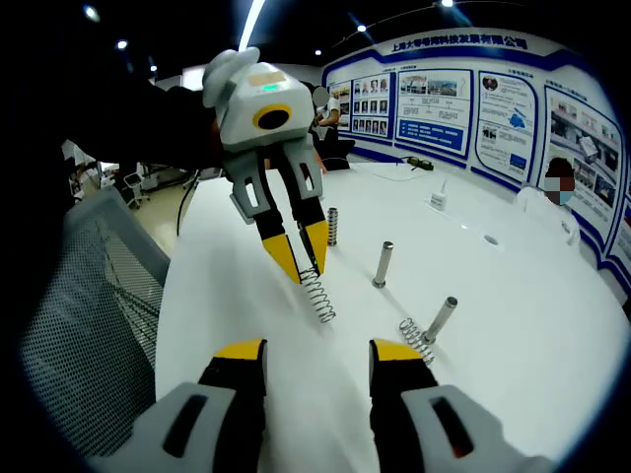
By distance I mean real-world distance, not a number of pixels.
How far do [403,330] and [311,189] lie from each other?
0.17 meters

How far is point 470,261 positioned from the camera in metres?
0.28

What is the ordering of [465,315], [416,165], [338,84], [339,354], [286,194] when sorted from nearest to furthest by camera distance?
1. [339,354]
2. [465,315]
3. [286,194]
4. [416,165]
5. [338,84]

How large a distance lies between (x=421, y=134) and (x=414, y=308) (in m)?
2.65

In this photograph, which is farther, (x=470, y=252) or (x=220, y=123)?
(x=470, y=252)

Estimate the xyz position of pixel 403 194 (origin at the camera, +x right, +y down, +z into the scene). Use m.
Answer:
(0.239, -0.137, 0.544)

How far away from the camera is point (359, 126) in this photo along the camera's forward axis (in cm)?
318.2

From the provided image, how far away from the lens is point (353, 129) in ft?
11.04

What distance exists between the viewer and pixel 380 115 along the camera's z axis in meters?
2.65

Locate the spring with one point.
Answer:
(317,290)

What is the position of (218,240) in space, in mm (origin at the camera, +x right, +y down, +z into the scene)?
(-167, -4, 318)

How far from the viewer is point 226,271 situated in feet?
0.84

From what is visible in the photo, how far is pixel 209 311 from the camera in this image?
0.20 meters

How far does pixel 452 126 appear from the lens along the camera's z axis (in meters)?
1.67

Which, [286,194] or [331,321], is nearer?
[331,321]

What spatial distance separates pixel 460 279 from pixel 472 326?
0.09 m

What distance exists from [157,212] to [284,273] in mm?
3100

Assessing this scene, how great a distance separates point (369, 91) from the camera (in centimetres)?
264.6
